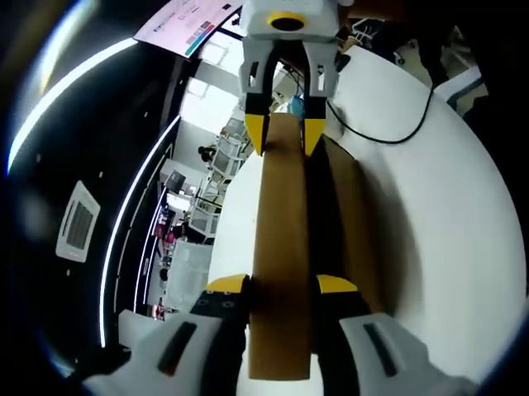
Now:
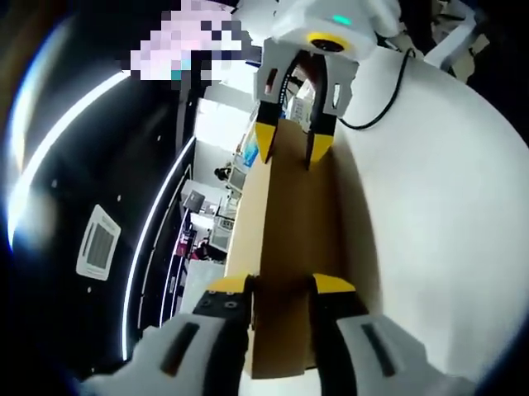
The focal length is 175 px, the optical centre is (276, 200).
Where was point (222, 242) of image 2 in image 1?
[201, 224]
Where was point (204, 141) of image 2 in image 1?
[189, 121]
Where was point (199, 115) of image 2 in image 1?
[187, 95]
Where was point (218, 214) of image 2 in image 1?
[198, 196]
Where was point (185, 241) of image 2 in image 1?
[163, 221]
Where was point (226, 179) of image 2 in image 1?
[209, 161]
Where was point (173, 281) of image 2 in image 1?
[147, 263]
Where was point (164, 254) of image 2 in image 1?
[139, 234]
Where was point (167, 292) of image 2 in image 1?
[141, 274]
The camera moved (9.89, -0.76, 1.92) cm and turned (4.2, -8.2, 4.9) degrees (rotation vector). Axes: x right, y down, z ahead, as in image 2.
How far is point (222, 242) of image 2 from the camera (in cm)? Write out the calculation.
Match in image 1: (201, 224)
Lens distortion: too large to triangulate
Estimated depth ≈ 283.6 cm
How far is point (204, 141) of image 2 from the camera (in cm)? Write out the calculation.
Match in image 1: (189, 121)
Lens distortion: too large to triangulate
Estimated depth ≈ 520.8 cm
